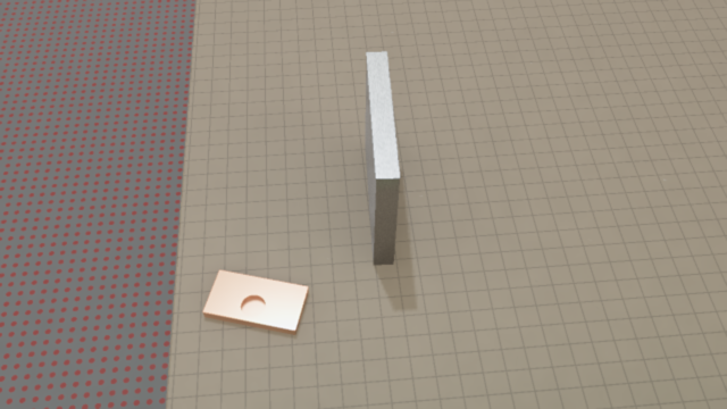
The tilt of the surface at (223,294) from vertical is 90°.
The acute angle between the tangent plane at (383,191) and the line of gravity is 0°.
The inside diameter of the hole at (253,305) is 3 cm.
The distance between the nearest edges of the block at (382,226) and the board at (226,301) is 8 cm.
